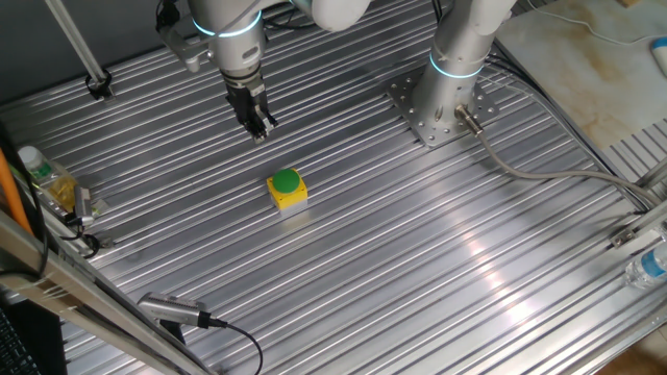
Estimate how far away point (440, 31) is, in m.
1.029
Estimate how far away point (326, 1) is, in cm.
61.0
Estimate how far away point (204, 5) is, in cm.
64.2
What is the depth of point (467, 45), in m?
0.999
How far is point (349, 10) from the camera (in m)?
0.642
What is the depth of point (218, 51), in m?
0.716
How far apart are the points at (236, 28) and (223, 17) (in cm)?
2.7
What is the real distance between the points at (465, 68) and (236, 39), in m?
0.565
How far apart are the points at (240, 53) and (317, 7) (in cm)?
16.0
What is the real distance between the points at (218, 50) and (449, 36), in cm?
51.9
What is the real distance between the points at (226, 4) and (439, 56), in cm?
56.9
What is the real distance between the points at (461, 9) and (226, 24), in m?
0.497
